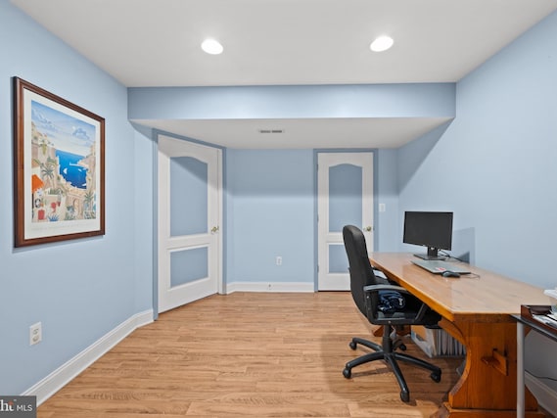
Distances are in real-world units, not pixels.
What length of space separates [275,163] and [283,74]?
1587mm

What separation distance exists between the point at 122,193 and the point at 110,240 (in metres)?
0.47

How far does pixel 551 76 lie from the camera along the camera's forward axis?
61.0 inches

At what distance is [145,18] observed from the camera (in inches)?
64.6

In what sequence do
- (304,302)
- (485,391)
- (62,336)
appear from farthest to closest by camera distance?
(304,302) > (62,336) > (485,391)

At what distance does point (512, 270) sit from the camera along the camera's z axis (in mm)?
1819

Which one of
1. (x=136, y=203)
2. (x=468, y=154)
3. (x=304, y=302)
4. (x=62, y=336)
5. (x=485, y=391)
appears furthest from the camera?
(x=304, y=302)

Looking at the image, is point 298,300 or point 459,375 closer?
point 459,375

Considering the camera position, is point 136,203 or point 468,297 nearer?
point 468,297

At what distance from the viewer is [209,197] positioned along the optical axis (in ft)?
11.8

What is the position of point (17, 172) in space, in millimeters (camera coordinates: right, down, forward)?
(-1532, -213, 1544)

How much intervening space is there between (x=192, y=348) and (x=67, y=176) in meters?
1.72

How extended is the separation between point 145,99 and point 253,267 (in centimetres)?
251

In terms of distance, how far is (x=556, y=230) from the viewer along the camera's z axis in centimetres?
152

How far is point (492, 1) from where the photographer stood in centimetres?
149

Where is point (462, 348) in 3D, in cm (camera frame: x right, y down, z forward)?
(153, 115, 214)

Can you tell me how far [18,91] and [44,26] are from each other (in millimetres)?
567

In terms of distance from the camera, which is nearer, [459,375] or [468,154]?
[459,375]

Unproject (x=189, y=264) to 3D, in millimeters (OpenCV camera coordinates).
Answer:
(-1143, 716, 3352)

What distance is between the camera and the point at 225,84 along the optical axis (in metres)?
2.51

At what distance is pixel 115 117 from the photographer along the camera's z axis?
2.45 meters

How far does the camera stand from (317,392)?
174 cm

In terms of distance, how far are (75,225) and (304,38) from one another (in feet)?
7.12
